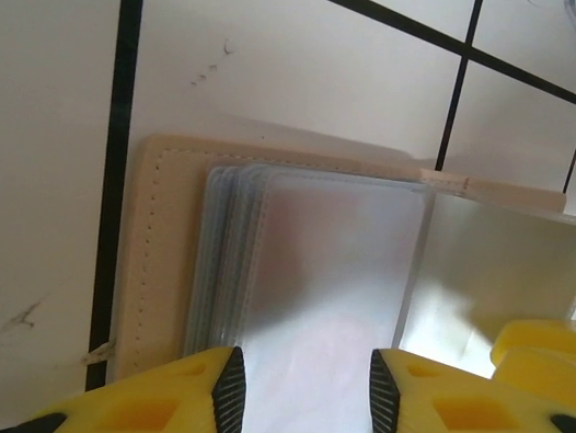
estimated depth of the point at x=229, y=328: 9.8 centimetres
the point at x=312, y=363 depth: 11.3 centimetres
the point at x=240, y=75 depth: 9.2 centimetres
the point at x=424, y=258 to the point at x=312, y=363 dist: 5.0 centimetres
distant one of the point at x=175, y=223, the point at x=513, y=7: The point at x=513, y=7
